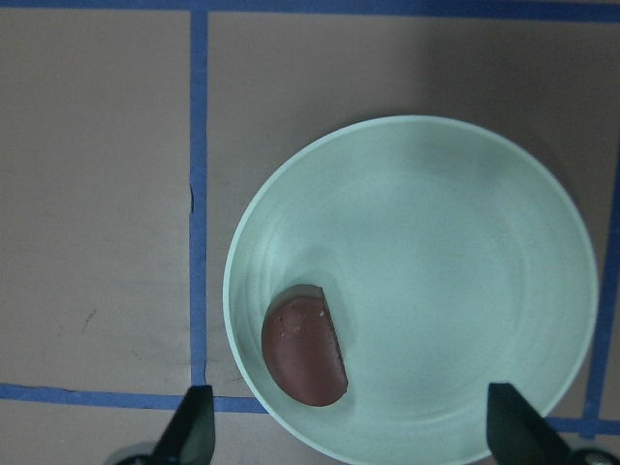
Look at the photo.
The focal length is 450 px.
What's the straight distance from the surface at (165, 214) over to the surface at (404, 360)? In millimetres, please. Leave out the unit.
167
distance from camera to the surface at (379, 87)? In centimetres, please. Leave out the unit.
24.9
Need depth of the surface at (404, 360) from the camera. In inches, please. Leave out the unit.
10.6
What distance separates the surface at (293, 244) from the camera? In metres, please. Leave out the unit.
0.260
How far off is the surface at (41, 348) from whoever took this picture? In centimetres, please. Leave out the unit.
28.4
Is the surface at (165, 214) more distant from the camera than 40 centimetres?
no
